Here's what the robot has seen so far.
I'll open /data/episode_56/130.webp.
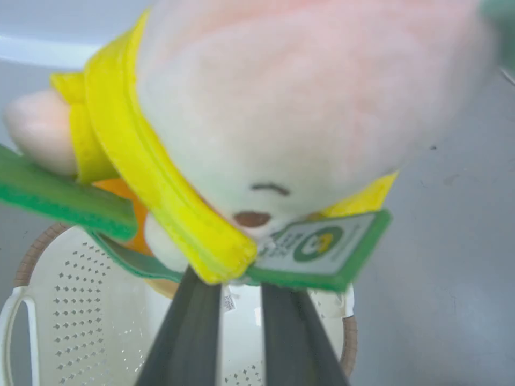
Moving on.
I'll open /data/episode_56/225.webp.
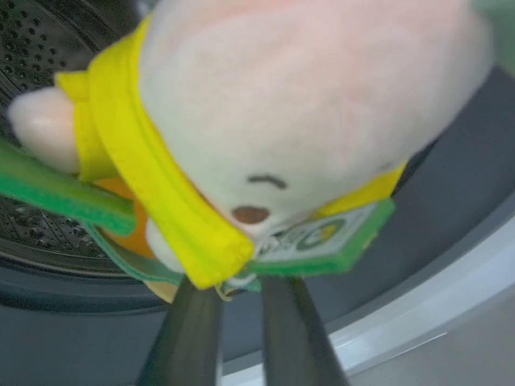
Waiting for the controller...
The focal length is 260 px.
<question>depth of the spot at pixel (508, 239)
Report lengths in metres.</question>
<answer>~0.18m</answer>
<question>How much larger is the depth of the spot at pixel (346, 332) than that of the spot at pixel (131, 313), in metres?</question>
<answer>~0.05m</answer>
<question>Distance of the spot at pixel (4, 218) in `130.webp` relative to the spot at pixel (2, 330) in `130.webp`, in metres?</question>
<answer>~0.28m</answer>
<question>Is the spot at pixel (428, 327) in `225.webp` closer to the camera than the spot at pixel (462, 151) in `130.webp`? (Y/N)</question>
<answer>Y</answer>
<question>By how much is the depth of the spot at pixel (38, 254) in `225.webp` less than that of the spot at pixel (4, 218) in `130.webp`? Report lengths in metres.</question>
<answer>0.21m</answer>
